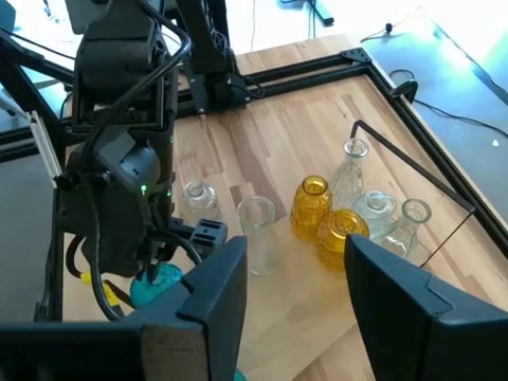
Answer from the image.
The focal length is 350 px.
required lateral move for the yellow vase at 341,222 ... right
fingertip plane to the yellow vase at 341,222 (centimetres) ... 32.6
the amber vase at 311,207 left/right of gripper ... right
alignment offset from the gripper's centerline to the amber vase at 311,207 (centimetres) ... right 5.5, then down 14.1
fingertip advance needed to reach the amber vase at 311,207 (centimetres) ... 35.7
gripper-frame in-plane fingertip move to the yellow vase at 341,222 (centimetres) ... right 9.2, then down 15.0
